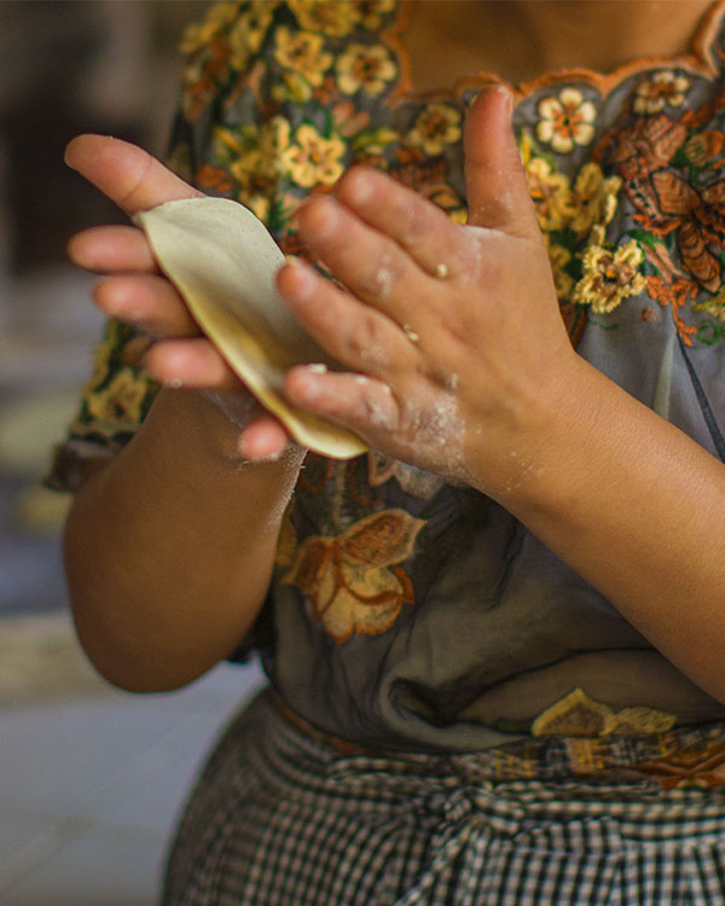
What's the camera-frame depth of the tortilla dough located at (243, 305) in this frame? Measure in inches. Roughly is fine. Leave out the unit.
25
